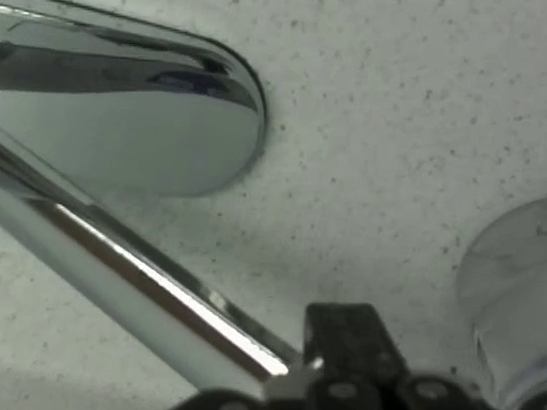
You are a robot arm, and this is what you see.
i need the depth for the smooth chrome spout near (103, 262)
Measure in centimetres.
about 20.3 centimetres
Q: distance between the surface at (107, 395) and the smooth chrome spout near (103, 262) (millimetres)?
about 157 millimetres
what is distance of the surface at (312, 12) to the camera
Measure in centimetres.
about 26.2 centimetres
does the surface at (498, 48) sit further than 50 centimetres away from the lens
nope
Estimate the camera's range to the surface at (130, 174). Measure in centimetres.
about 27.9 centimetres
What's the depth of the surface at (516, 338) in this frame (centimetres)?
about 26.9 centimetres
